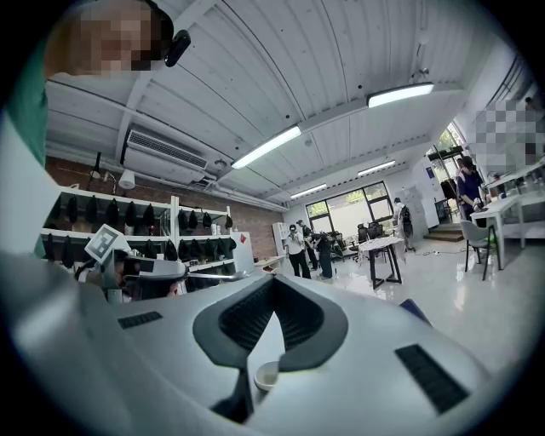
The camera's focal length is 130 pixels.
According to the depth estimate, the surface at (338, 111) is 5.0 feet from the camera.
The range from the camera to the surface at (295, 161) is 10.0 feet.
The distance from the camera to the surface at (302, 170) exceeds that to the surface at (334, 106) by 6.5 feet.
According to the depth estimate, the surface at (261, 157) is 8.9 feet from the camera.
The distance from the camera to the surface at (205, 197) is 9.4 feet.
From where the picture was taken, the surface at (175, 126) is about 4.6 feet away.
